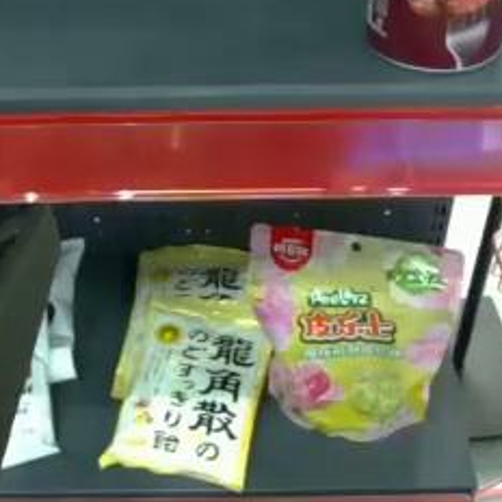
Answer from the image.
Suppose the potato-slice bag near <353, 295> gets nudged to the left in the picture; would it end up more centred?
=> yes
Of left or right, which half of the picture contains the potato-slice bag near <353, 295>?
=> right
